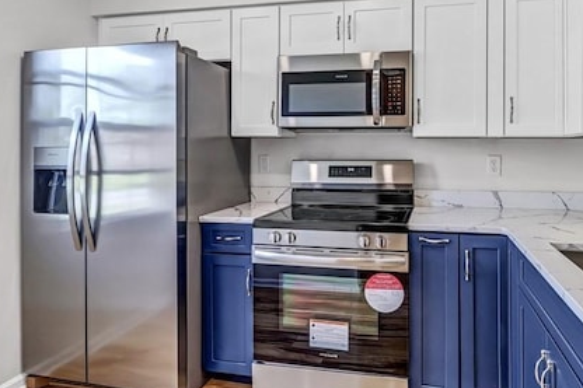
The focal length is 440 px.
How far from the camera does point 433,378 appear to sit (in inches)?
81.7

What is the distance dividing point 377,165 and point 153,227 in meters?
1.29

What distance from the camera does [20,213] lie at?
2538 millimetres

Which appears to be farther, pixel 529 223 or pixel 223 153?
pixel 223 153

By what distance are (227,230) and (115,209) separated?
56 cm

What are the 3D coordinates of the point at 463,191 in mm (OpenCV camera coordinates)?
(1025, -18, 2530)

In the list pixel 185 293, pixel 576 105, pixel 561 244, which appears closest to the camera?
pixel 561 244

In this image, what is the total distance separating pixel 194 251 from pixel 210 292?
250 millimetres

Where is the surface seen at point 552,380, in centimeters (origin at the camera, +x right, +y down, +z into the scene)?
(76, 54, 123)

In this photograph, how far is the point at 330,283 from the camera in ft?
7.03

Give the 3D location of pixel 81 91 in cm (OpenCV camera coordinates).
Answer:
(-105, -53, 234)

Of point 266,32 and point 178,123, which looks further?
point 266,32

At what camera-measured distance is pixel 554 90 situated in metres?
2.13

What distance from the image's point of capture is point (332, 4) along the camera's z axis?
2.47m

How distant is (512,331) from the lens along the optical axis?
1.83 m

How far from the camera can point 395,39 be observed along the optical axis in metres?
2.37

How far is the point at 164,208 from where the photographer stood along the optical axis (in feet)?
7.28

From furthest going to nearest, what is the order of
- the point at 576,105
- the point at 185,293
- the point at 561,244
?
the point at 185,293 → the point at 576,105 → the point at 561,244

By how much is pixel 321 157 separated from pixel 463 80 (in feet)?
3.23

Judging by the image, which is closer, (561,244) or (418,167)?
(561,244)

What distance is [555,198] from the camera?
237cm

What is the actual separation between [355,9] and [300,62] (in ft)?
1.43

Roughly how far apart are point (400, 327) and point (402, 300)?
13 centimetres
